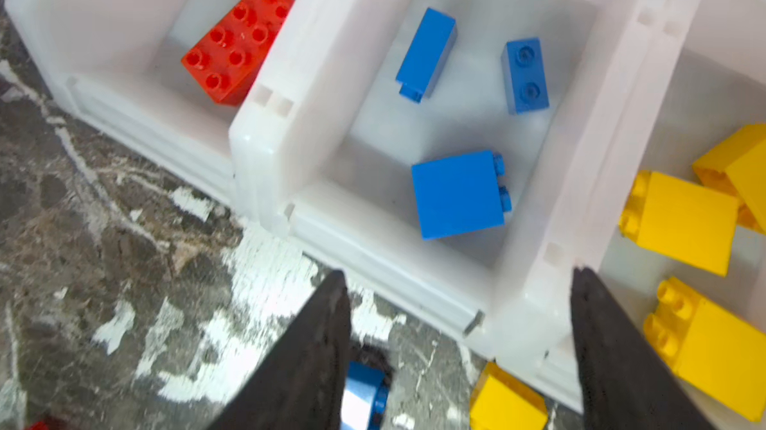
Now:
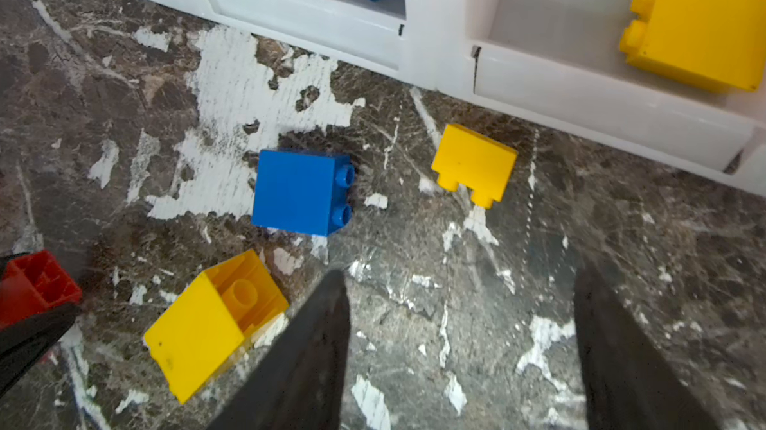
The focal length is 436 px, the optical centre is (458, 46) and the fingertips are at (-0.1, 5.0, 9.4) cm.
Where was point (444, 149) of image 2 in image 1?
[483, 398]
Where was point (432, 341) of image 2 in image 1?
out of view
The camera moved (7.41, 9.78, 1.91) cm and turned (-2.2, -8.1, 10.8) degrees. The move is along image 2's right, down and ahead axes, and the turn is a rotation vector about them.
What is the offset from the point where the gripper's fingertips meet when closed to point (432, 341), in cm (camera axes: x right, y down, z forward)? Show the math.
In image 1: out of view, so can't triangulate
Depth by eye ≈ 18.9 cm
Right of the camera ≈ -1.1 cm
Down from the camera ≈ 12.0 cm
From the fingertips = (right, down, depth) − fingertips = (-1.1, 12.0, 18.9) − (-0.1, 5.0, 9.4) = (-1.0, 7.0, 9.5) cm
Would closing now pinch that exact spot? no
